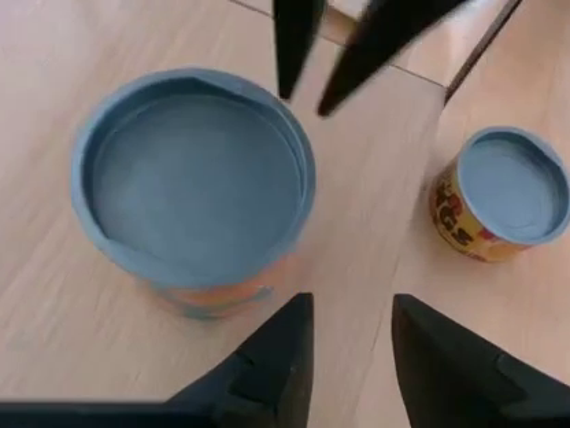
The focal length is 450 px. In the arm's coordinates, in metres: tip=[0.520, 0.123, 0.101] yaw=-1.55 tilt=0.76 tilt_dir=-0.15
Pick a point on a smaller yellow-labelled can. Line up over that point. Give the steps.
Smaller yellow-labelled can: pixel (503, 194)
Spot straight below the gripper: (314, 357)
Offset right in the picture: about 0.101 m
Offset up in the picture: about 0.087 m
Picture right, in the arm's axes = (cos(yaw), sin(yaw)) = (cos(-1.55), sin(-1.55)) = (0.021, -1.000)
Picture up, in the arm's axes = (-sin(yaw), cos(yaw)) = (1.000, 0.021)
Move = offset right * picture right + offset up * picture up = 0.101 * (0.021, -1.000) + 0.087 * (1.000, 0.021) = (0.089, -0.099) m
Target = tip + move = (0.520, 0.123) + (0.089, -0.099) = (0.609, 0.024) m
Distance to move = sqrt(0.089^2 + (-0.099)^2) = 0.133 m
Lined up already (within 0.02 m)? 0.133 >= 0.02, so no
